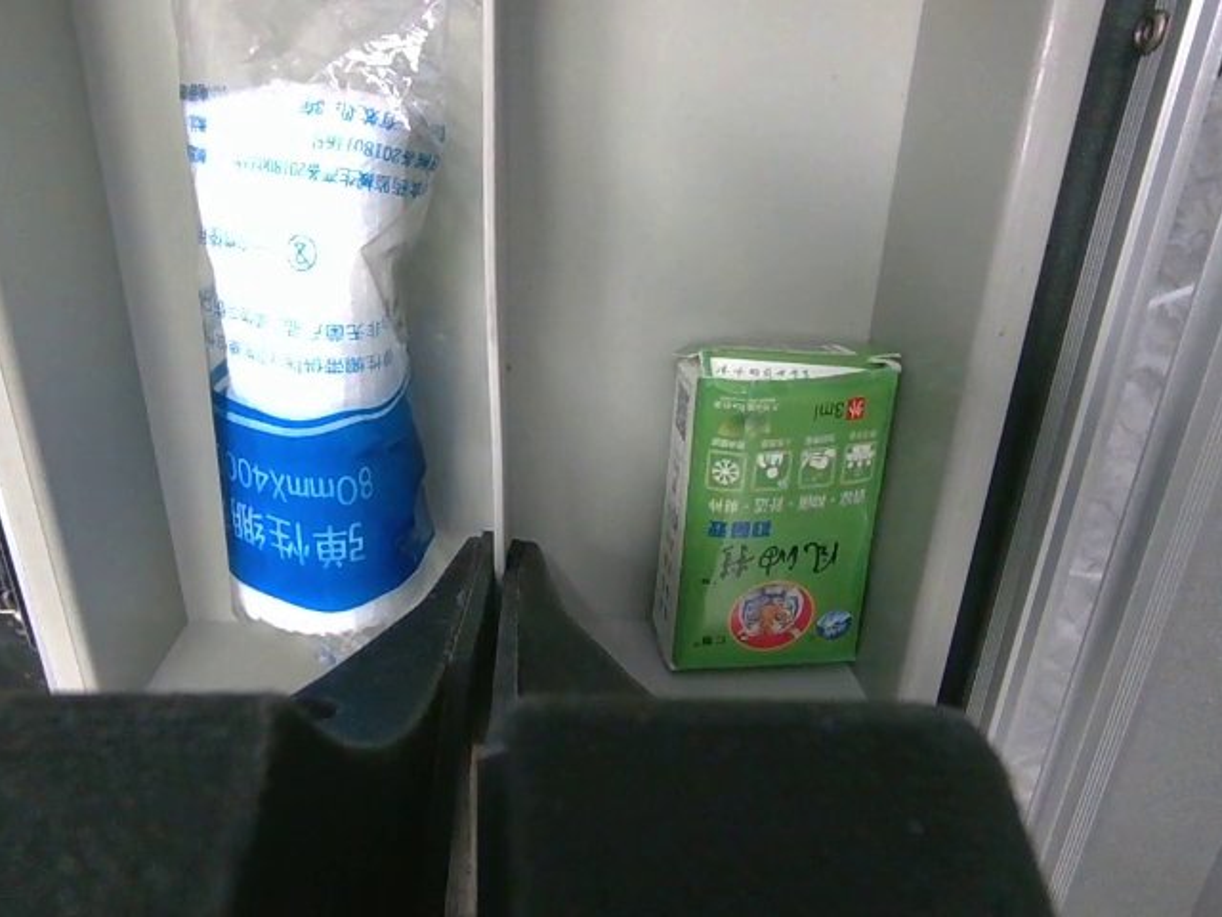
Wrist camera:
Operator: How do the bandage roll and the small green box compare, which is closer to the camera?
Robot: the bandage roll
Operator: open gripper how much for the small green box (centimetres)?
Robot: 3.6 centimeters
